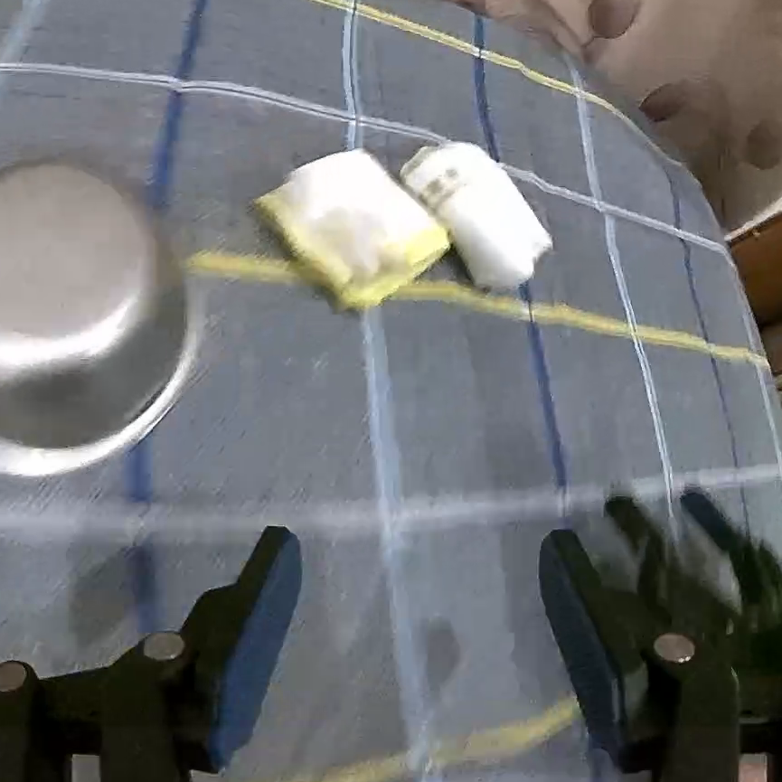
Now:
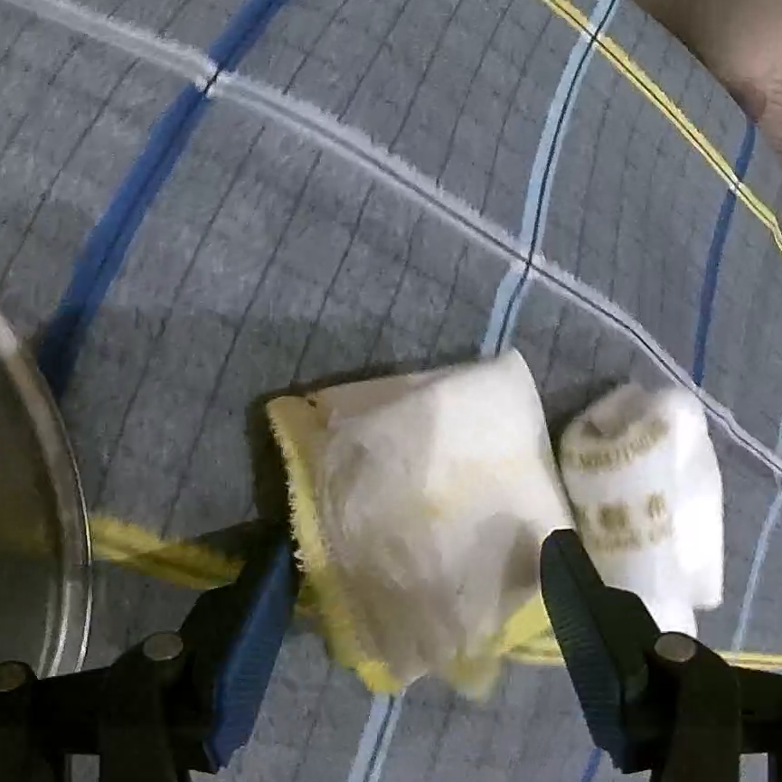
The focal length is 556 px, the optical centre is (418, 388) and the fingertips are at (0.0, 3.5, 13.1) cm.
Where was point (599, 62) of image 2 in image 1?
[362, 20]
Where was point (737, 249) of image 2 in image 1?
[497, 86]
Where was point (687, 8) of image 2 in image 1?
out of view
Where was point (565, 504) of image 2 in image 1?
[413, 196]
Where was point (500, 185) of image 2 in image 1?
[331, 93]
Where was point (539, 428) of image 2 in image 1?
[384, 169]
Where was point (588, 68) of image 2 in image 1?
[357, 25]
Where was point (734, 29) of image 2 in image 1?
out of view
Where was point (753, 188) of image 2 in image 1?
[495, 50]
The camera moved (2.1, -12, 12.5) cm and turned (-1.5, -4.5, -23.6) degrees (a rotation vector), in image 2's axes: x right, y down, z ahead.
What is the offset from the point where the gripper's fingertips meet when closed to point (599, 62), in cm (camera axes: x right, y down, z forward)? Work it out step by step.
Same point in image 1: (362, 20)
Lens distortion: too large to triangulate
Depth ≈ 18.2 cm
Right of the camera ≈ 7.1 cm
Down from the camera ≈ -12.8 cm
Offset = (right, down, depth) − fingertips = (7.1, -12.8, 18.2) − (0.0, 3.5, 13.1) = (7.1, -16.3, 5.1) cm
Between the fingers? no
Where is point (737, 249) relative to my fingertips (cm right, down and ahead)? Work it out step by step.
Same point in image 1: (497, 86)
Lens distortion: too large to triangulate
Depth ≈ 22.8 cm
Right of the camera ≈ 15.2 cm
Down from the camera ≈ -6.6 cm
Offset = (right, down, depth) − fingertips = (15.2, -6.6, 22.8) − (0.0, 3.5, 13.1) = (15.2, -10.1, 9.7) cm
Between the fingers? no
